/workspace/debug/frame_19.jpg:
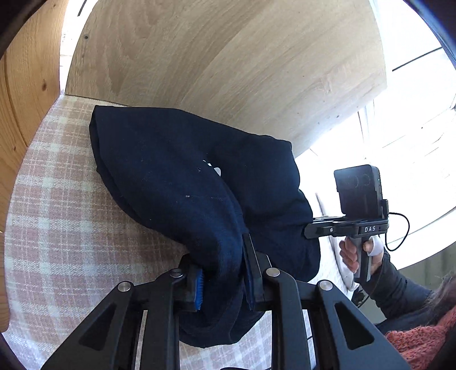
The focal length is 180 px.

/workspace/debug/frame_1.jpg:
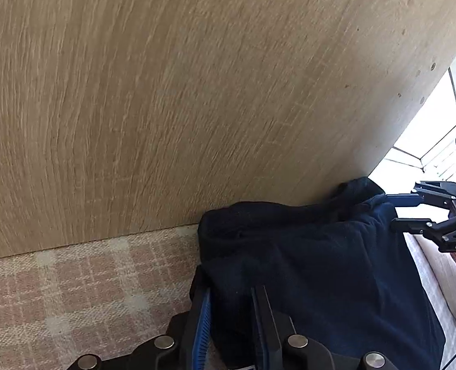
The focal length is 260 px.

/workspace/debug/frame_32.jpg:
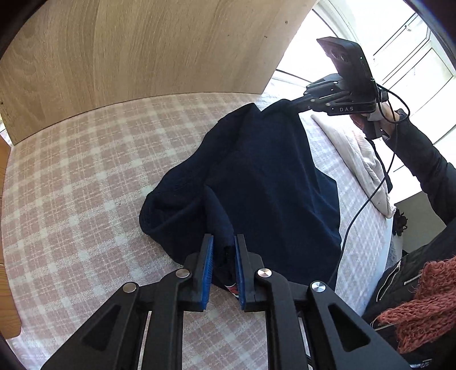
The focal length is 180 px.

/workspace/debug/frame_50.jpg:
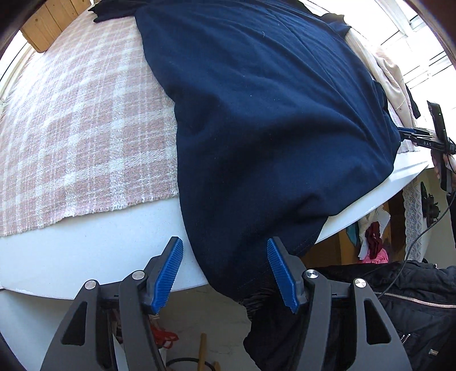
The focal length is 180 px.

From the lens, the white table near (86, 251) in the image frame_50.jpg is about 11.3cm away.
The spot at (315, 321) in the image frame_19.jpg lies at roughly 5.7cm from the camera.
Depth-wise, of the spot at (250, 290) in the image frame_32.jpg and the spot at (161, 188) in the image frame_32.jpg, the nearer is the spot at (250, 290) in the image frame_32.jpg.
